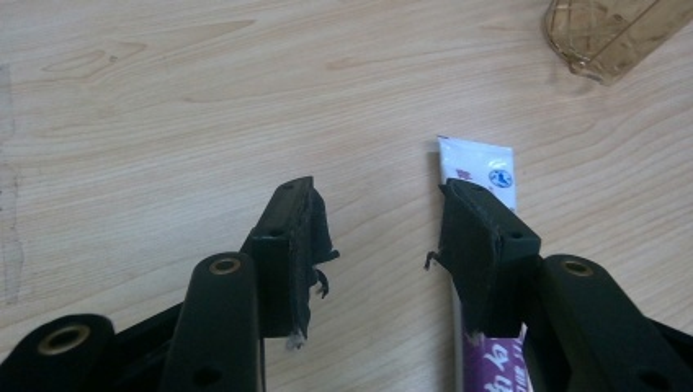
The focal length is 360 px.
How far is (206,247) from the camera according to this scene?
0.601 ft

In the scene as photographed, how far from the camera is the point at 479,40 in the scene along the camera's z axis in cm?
24.9

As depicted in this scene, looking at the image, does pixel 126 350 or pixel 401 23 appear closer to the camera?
pixel 126 350

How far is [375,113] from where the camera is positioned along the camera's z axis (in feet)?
0.723

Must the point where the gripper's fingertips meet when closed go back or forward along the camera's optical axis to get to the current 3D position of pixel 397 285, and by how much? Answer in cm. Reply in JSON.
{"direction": "forward", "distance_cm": 7.0}

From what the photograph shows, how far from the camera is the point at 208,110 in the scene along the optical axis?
0.214 m

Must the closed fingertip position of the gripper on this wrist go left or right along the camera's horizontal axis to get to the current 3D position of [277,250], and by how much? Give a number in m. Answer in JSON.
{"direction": "left", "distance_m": 0.025}

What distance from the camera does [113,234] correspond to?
183mm

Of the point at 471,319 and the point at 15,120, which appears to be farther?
the point at 15,120

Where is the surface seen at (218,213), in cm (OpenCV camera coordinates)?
(-6.9, 0.9, 19.1)

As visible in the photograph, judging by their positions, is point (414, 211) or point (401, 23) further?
point (401, 23)

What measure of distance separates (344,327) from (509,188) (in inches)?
4.53

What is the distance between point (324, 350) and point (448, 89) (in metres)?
0.174

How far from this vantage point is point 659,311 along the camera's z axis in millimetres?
184

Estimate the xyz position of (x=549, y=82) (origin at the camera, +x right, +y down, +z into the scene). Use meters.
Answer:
(0.138, -0.077, 0.239)

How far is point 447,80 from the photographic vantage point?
0.766 feet

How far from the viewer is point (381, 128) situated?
0.217 m

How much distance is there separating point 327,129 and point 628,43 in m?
0.173

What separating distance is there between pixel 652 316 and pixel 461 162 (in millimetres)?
126

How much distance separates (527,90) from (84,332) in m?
0.258

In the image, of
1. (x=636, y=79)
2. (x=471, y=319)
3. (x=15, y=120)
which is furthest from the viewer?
(x=636, y=79)

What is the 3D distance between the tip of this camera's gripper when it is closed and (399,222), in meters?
0.086

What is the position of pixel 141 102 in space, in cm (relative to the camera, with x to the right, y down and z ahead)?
(-12.4, -5.7, 21.4)

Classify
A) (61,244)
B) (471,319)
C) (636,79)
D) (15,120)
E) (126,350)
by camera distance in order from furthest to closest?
1. (636,79)
2. (15,120)
3. (61,244)
4. (471,319)
5. (126,350)

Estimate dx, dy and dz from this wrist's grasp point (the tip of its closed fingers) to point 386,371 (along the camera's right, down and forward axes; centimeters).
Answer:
(0.9, 8.1, 5.5)

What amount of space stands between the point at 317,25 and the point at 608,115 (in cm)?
20.3

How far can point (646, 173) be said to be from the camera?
21.6 centimetres
